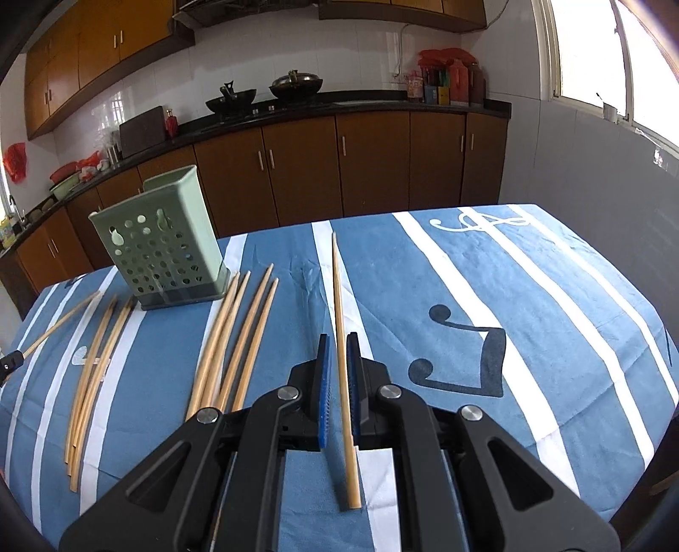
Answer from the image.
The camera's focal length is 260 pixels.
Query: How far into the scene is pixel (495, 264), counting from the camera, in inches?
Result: 11.8in
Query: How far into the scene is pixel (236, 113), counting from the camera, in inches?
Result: 49.6in
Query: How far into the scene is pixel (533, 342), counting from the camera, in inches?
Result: 7.8in
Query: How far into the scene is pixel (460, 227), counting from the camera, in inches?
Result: 14.9in
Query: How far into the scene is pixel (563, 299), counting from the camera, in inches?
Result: 9.2in
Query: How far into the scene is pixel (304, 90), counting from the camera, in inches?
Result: 48.0in
